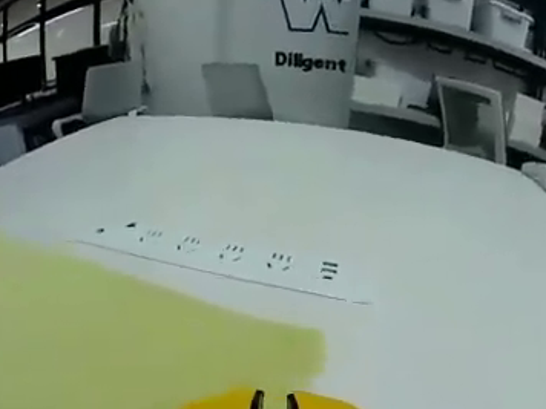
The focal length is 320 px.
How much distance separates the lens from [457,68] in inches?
76.89

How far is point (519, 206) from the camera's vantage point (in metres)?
0.441

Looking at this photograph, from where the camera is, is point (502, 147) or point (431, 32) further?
point (431, 32)

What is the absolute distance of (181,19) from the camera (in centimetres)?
200.8

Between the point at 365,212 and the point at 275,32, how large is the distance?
223.3 centimetres

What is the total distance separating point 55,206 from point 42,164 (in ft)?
0.817

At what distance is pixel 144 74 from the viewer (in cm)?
218.8

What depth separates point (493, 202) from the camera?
1.434 feet

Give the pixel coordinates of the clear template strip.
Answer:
[233, 262]

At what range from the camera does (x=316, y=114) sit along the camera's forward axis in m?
2.363

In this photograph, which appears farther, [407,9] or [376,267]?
[407,9]

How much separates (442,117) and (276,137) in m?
0.982

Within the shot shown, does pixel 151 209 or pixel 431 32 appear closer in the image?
pixel 151 209

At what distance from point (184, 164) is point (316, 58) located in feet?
6.708

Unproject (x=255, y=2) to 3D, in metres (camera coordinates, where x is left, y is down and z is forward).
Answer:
(0.124, -1.542, 2.103)

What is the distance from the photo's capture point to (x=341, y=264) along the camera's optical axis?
10.56 inches

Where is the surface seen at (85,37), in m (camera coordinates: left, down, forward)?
(2.106, -1.997, 2.900)

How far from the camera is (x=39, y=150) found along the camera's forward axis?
2.010ft
